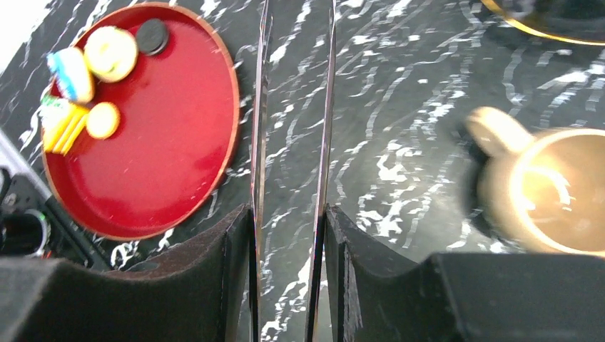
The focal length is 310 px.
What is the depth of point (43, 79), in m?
0.471
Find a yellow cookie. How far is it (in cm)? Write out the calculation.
Position in the image: (103, 115)
Endpoints: (94, 137), (111, 103)
Span in pixels = sqrt((111 - 94)^2 + (137 - 103)^2) = 38 px
Actual span: about 5.2 cm
Distance from the camera = focal length * actual span / span in pixels = 310 * 5.2 / 38 = 42.4 cm
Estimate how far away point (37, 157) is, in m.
0.461
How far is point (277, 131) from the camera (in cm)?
35.9
